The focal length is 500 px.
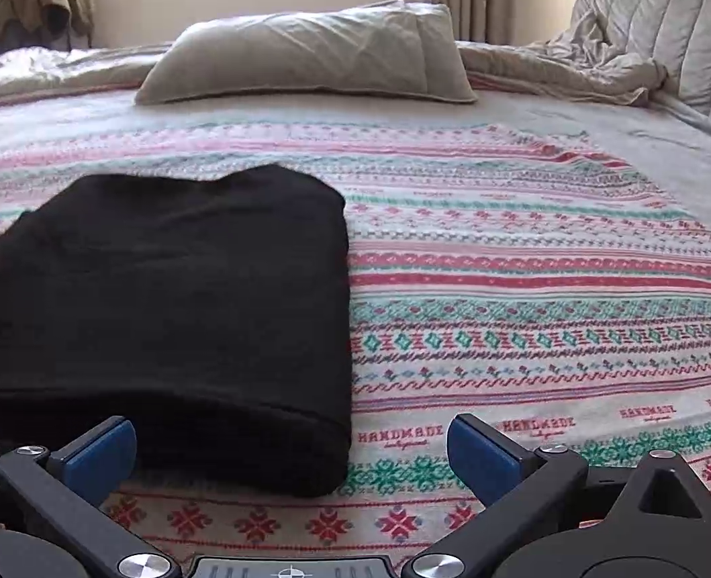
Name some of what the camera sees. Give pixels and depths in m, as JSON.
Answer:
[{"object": "grey pillow", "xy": [313, 50], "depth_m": 0.859}]

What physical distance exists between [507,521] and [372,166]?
50.0 centimetres

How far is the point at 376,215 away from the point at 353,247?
0.206 feet

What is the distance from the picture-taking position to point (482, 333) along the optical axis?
11.12 inches

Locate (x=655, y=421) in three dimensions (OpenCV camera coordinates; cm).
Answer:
(15.7, 6.6, 21.8)

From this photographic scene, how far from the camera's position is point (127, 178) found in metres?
0.412

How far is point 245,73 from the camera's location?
2.829 ft

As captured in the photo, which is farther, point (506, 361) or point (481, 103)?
point (481, 103)

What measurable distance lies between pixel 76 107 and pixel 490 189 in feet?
2.749

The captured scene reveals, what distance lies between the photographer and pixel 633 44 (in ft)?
3.792

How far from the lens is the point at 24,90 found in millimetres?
1005

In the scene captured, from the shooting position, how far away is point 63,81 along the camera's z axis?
100.7 centimetres

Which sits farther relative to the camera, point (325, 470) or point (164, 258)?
point (164, 258)

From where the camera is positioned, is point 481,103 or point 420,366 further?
point 481,103

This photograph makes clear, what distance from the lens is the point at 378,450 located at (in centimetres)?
20.8

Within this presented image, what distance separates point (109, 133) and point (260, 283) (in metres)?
0.547

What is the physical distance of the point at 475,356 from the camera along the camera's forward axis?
265mm

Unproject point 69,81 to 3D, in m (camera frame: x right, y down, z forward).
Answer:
(-0.687, -0.521, 1.008)
